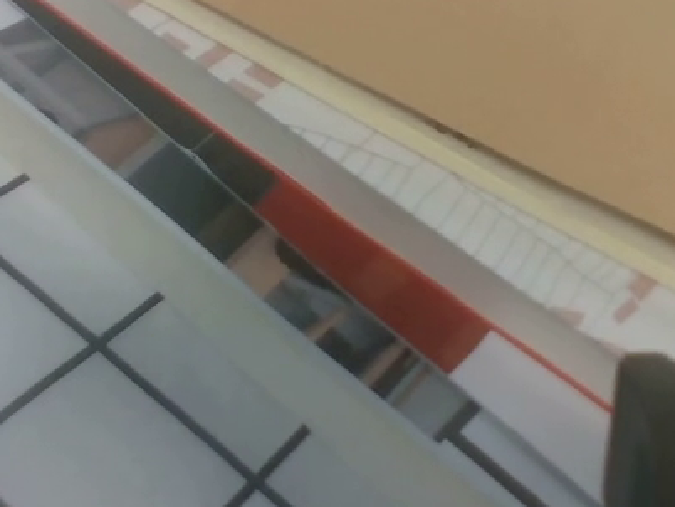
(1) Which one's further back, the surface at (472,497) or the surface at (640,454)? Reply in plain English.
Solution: The surface at (472,497) is farther.
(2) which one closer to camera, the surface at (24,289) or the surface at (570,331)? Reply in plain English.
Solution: The surface at (570,331) is closest.
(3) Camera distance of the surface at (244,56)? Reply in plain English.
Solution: 21.4 cm from the camera.
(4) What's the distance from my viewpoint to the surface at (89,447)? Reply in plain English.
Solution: It's about 21.1 cm away.
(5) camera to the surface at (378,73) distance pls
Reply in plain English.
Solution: It's 21.0 cm away.
